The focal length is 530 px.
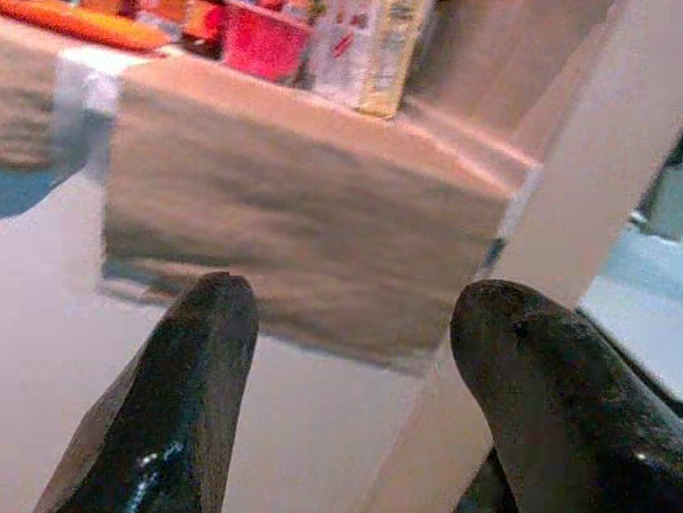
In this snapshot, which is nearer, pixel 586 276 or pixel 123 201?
pixel 123 201

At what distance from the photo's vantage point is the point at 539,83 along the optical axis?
0.487 m

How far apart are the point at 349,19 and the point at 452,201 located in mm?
396

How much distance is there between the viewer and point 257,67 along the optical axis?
678mm

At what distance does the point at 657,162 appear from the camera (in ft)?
1.442

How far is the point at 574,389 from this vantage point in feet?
0.223

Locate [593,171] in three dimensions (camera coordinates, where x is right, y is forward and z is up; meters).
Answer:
(0.204, 0.439, 0.070)

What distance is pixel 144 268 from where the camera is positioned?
0.442 metres

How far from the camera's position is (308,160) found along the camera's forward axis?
0.412m

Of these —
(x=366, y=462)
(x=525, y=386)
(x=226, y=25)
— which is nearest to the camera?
(x=525, y=386)

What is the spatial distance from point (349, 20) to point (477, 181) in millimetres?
370

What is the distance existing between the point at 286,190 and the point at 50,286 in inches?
9.07

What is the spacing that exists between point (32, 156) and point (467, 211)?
0.346 metres

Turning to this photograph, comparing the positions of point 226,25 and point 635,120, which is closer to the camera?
point 635,120

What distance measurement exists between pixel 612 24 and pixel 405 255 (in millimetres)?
235

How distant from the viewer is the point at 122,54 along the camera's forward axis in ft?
1.474

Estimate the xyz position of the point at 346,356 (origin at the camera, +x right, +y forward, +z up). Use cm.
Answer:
(0.4, 50.5, -9.4)

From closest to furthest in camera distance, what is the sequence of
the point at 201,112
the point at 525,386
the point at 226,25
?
the point at 525,386 < the point at 201,112 < the point at 226,25

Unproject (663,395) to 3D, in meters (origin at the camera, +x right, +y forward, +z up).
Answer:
(0.244, 0.415, -0.105)

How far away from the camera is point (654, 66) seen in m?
0.409

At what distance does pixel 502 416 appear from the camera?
0.088 m

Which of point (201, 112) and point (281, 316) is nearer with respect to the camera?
point (201, 112)

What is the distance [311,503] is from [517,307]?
22.37 inches
